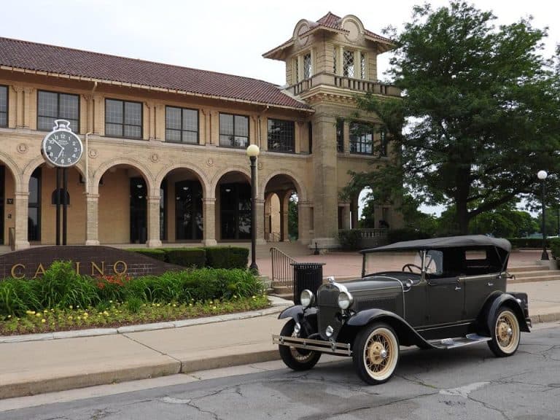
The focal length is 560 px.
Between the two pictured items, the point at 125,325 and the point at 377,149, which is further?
the point at 377,149

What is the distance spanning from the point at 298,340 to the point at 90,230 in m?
22.3

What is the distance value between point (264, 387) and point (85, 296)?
597 cm

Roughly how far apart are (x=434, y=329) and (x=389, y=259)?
4.23 feet

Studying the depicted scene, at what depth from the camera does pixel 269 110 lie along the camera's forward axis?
32438 mm

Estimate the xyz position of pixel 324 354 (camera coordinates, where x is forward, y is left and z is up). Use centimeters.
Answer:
(859, -69, -223)

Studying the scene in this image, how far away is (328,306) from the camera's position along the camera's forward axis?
7016 millimetres

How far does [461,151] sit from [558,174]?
563 centimetres

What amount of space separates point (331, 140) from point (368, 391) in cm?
2744

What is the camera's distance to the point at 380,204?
32.4 meters

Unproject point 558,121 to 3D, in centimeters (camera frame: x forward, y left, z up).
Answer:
(2883, -1442, 458)

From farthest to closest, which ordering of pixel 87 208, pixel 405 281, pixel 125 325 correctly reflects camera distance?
1. pixel 87 208
2. pixel 125 325
3. pixel 405 281

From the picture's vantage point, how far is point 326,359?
8219 mm

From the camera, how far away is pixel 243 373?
7.50m

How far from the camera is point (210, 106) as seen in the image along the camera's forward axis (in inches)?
1213

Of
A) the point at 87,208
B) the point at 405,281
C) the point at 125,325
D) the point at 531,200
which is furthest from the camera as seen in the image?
the point at 531,200

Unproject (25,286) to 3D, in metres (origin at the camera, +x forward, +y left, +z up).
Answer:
(10.81, 4.93, -1.49)

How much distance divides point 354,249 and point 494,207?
849 centimetres

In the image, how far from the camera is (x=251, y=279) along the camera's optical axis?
44.7 ft

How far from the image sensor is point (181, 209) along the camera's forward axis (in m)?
35.2

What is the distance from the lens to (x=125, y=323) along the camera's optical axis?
1056 centimetres

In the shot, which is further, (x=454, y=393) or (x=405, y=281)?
(x=405, y=281)

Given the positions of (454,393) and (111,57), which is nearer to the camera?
(454,393)
